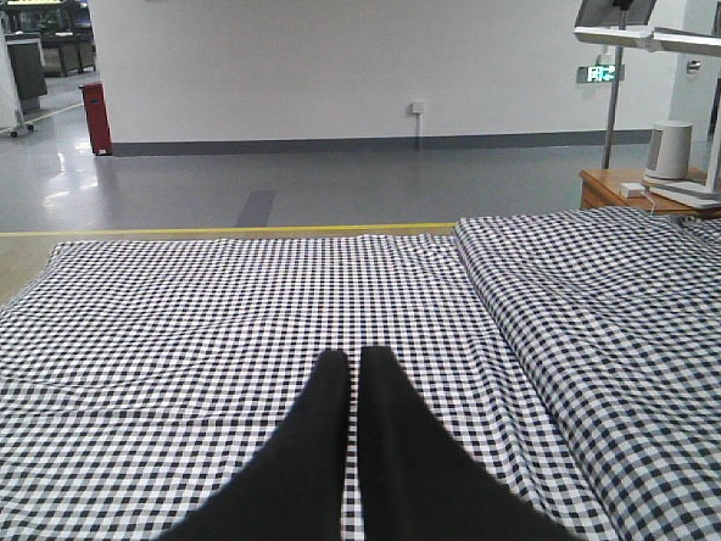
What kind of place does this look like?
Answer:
A large indoor room
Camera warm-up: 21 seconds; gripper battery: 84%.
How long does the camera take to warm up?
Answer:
The camera takes 21 seconds to warm up.
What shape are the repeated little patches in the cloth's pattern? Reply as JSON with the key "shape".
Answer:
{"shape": "square"}
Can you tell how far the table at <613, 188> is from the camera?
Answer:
about 1.87 m
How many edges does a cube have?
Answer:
A cube has 12 edges.
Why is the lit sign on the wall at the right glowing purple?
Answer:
The lit sign is actually glowing green, not purple.
